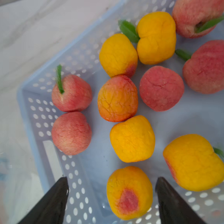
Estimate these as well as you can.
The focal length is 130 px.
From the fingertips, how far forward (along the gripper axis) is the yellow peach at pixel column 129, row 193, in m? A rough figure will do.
0.04 metres forward.
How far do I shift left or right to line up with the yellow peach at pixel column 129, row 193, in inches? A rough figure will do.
Roughly 1 inch to the right for the yellow peach at pixel column 129, row 193.
